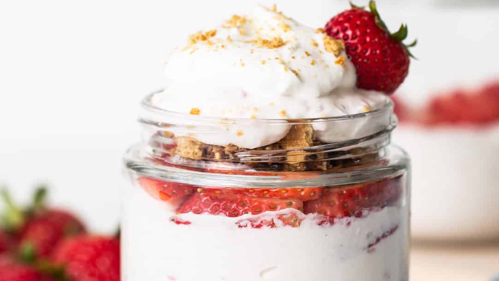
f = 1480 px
[request] Need the whipped cream swirl at (263, 81)'s length. Report lengths in inches.
[reply] In the real world, the longest dimension of the whipped cream swirl at (263, 81) is about 2.4 inches.
